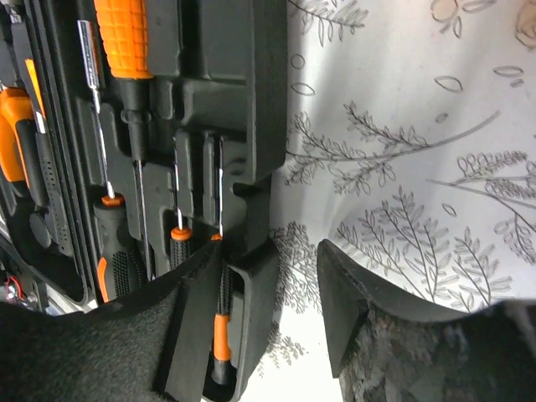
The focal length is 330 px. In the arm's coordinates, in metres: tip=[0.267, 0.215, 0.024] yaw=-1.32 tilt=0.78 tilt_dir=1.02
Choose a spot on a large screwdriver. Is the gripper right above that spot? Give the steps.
Large screwdriver: pixel (121, 18)
Going straight down, the gripper lands at: (292, 230)
Gap right in the picture ≈ -0.068 m
Gap up in the picture ≈ 0.097 m
Picture right, in the arm's axes = (cos(yaw), sin(yaw)) = (cos(-1.32), sin(-1.32)) = (0.248, -0.969)
Picture up, in the arm's axes = (-sin(yaw), cos(yaw)) = (0.969, 0.248)
Move = gap right · picture right + gap up · picture up = -0.068 · (0.248, -0.969) + 0.097 · (0.969, 0.248) = (0.077, 0.090) m
Goal = tip + move = (0.267, 0.215) + (0.077, 0.090) = (0.344, 0.305) m
Distance to move = √(0.077² + 0.090²) = 0.118 m
Lined up (within 0.02 m)? 0.118 ≥ 0.02, so no
